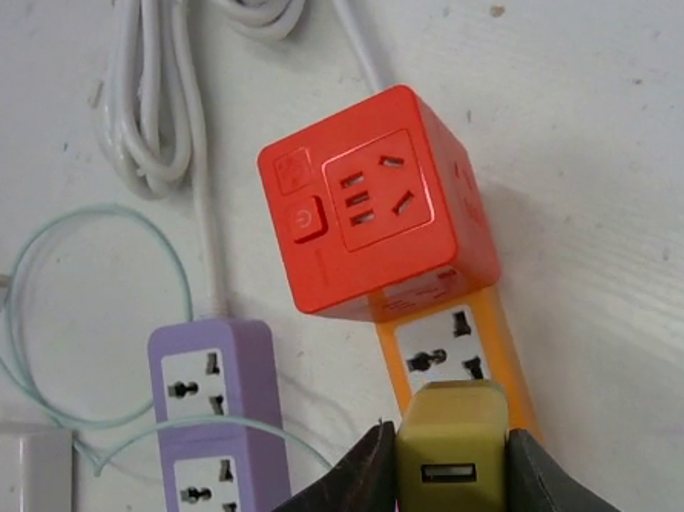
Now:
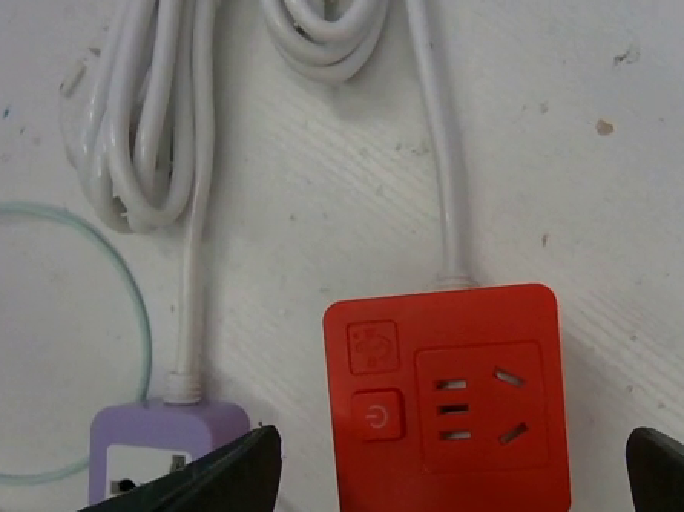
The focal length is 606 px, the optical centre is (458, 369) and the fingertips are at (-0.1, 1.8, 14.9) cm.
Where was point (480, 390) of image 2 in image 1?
[373, 177]
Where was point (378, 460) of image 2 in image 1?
[311, 253]
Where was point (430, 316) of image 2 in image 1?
[328, 135]
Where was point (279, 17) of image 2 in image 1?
out of view
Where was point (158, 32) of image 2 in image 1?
[144, 39]
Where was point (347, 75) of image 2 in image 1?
[286, 31]
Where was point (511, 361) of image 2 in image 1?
[391, 148]
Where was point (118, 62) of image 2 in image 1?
[118, 64]
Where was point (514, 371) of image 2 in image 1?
[395, 155]
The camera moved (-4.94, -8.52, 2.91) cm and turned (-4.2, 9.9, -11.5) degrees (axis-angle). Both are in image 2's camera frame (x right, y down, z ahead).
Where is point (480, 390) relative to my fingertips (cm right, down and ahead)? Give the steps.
In image 1: (373, 177)
Lens distortion: small
Corrected for the turn = (373, 177) rotated by (4.2, -9.9, 11.5) degrees = (307, 94)
Shift in y = 94 − 390 = -296 px
Pixels from centre = 94 − 369 = -275 px
Depth = (focal length × move down − pixels from centre × move ahead) ÷ shift = (606 × (-8.52) − (-275) × 2.91) ÷ (-296) = (-5163.12 − (-800.25)) ÷ (-296) = -4362.87 ÷ (-296) = 14.7 cm
Right of the camera = (x − centre x) × depth ÷ focal length = (480 − 458) × 14.7 ÷ 606 = 0.5 cm
Down from the camera = (y − centre y) × depth ÷ focal length = (390 − 369) × 14.7 ÷ 606 = 0.5 cm
From the fingertips = (right, down, depth) − fingertips = (0.5, 0.5, 14.7) − (-0.1, 1.8, 14.9) = (0.6, -1.3, -0.2) cm
Is that point where the fingertips would close? maybe
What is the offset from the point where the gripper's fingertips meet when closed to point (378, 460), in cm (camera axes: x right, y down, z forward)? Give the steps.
In image 1: (311, 253)
Lens distortion: small
Corrected for the turn = (311, 253) rotated by (4.2, -9.9, 11.5) degrees = (224, 158)
Shift in y = 158 − 460 = -302 px
Pixels from centre = 158 − 369 = -211 px
Depth = (focal length × move down − pixels from centre × move ahead) ÷ shift = (606 × (-8.52) − (-211) × 2.91) ÷ (-302) = (-5163.12 − (-614.01)) ÷ (-302) = -4549.11 ÷ (-302) = 15.1 cm
Right of the camera = (x − centre x) × depth ÷ focal length = (378 − 458) × 15.1 ÷ 606 = -2.0 cm
Down from the camera = (y − centre y) × depth ÷ focal length = (460 − 369) × 15.1 ÷ 606 = 2.3 cm
From the fingertips = (right, down, depth) − fingertips = (-2.0, 2.3, 15.1) − (-0.1, 1.8, 14.9) = (-1.9, 0.5, 0.2) cm
Is that point where the fingertips would close? yes
